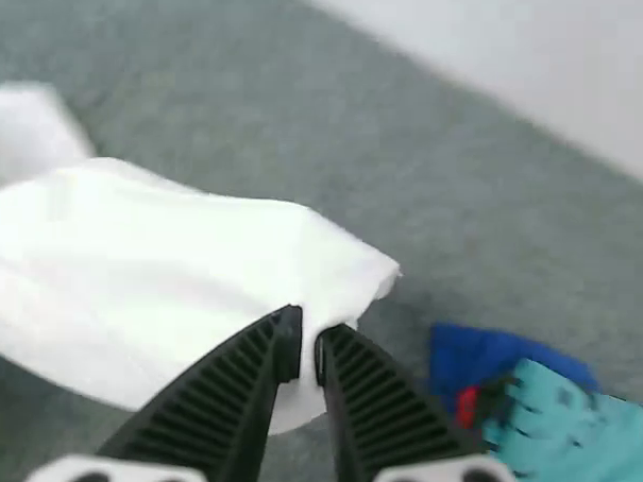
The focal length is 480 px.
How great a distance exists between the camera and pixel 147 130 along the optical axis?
389mm

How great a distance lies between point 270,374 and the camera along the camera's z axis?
0.110m

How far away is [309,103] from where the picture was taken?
43.6 centimetres

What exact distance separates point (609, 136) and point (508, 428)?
0.360m

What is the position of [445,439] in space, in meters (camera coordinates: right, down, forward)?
(0.022, 0.035, 0.085)

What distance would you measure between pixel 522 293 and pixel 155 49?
38.2 cm

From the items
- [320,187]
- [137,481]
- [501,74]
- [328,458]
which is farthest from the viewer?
[501,74]

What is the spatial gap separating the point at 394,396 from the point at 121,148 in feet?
1.132

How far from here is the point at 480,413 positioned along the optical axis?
12.14 inches

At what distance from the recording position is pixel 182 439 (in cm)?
8.4

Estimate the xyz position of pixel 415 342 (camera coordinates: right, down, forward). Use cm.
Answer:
(7.4, 8.1, 37.8)

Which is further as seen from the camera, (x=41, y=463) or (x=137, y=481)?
(x=41, y=463)

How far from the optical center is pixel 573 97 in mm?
476

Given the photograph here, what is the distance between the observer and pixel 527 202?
0.455m

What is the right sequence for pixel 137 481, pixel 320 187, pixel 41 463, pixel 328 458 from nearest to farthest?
pixel 137 481 < pixel 41 463 < pixel 328 458 < pixel 320 187

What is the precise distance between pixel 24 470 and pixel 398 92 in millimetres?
415

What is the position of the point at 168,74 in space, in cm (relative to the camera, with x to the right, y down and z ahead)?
(-12.9, -14.0, 41.1)

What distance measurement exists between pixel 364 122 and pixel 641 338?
0.323 metres

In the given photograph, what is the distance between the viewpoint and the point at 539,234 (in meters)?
0.445

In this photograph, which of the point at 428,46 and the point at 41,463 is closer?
the point at 41,463

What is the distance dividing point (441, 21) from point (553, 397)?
1.188ft

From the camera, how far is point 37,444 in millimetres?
297

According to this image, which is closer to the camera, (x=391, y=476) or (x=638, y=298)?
(x=391, y=476)
